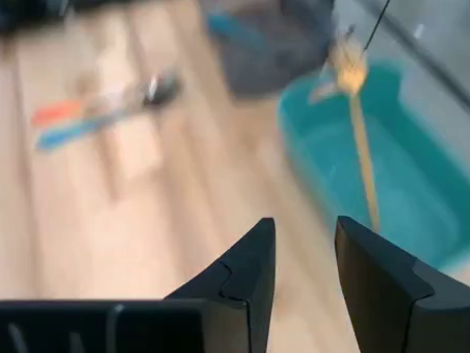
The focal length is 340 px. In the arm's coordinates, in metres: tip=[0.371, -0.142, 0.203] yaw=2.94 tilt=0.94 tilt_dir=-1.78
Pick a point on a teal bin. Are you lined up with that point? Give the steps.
Teal bin: pixel (447, 221)
Going straight down, the gripper lands at: (287, 328)
Gap right in the picture ≈ 0.160 m
Gap up in the picture ≈ 0.097 m
Picture right, in the arm's axes = (cos(yaw), sin(yaw)) = (cos(2.94), sin(2.94)) = (-0.980, 0.200)
Picture up, in the arm's axes = (-sin(yaw), cos(yaw)) = (-0.200, -0.980)
Move = gap right · picture right + gap up · picture up = 0.160 · (-0.980, 0.200) + 0.097 · (-0.200, -0.980) = (-0.176, -0.063) m
Goal = tip + move = (0.371, -0.142) + (-0.176, -0.063) = (0.195, -0.205) m
Distance to move = √((-0.176)² + (-0.063)²) = 0.187 m
Lined up (within 0.02 m)? 0.187 ≥ 0.02, so no
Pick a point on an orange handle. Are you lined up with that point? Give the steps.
Orange handle: pixel (66, 108)
Going straight down, the gripper lands at: (287, 328)
Gap right in the picture ≈ -0.263 m
Gap up in the picture ≈ 0.237 m
Picture right, in the arm's axes = (cos(yaw), sin(yaw)) = (cos(2.94), sin(2.94)) = (-0.980, 0.200)
Picture up, in the arm's axes = (-sin(yaw), cos(yaw)) = (-0.200, -0.980)
Move = gap right · picture right + gap up · picture up = -0.263 · (-0.980, 0.200) + 0.237 · (-0.200, -0.980) = (0.210, -0.285) m
Goal = tip + move = (0.371, -0.142) + (0.210, -0.285) = (0.581, -0.427) m
Distance to move = √(0.210² + (-0.285)²) = 0.354 m
Lined up (within 0.02 m)? 0.354 ≥ 0.02, so no
